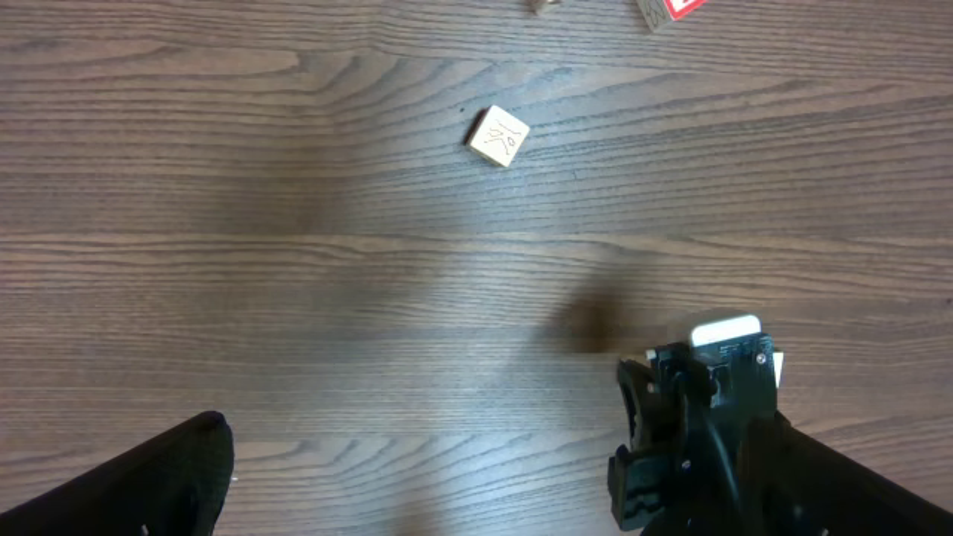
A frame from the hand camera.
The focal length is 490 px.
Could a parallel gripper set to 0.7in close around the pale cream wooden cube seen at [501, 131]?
No
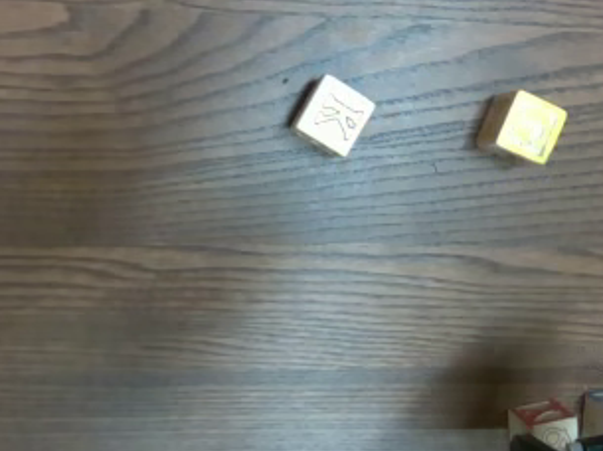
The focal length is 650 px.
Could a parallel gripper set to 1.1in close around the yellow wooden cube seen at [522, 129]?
No
